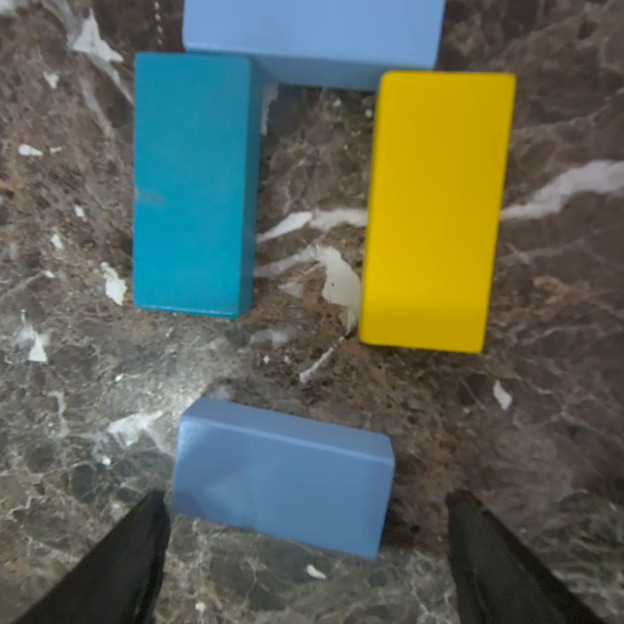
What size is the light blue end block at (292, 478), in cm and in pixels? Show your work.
Actual size ≈ 5.9 cm
Edge pixels: (176, 453), (388, 499)
Apparent size = sqrt((388 - 176)^2 + (499 - 453)^2) = 217 px
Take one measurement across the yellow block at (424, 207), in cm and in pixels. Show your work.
Actual size ≈ 3.1 cm
Edge pixels: (369, 203), (499, 214)
Apparent size = sqrt((499 - 369)^2 + (214 - 203)^2) = 130 px
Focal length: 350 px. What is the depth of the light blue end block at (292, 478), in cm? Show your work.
Depth = focal length * actual size / apparent size = 350 * 5.9 / 217 = 9.5 cm
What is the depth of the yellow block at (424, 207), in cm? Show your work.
Depth = focal length * actual size / apparent size = 350 * 3.1 / 130 = 8.3 cm
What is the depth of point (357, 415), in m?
0.108
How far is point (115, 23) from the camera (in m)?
0.100
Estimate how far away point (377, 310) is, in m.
0.089
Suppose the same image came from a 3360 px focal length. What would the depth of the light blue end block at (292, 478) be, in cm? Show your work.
Depth = focal length * actual size / apparent size = 3360 * 5.9 / 217 = 91.4 cm
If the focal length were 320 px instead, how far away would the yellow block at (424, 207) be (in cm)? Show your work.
Depth = focal length * actual size / apparent size = 320 * 3.1 / 130 = 7.6 cm
